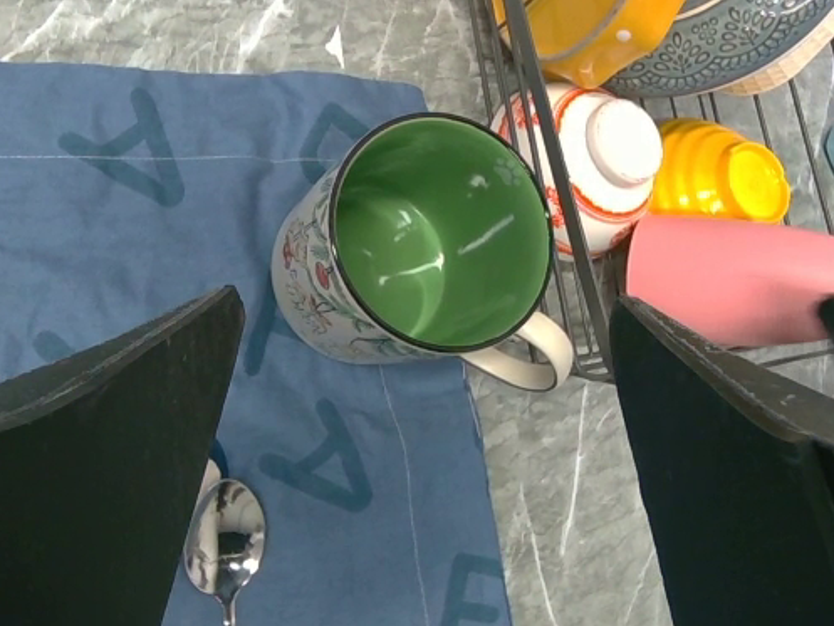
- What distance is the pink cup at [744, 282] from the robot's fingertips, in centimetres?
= 25.7
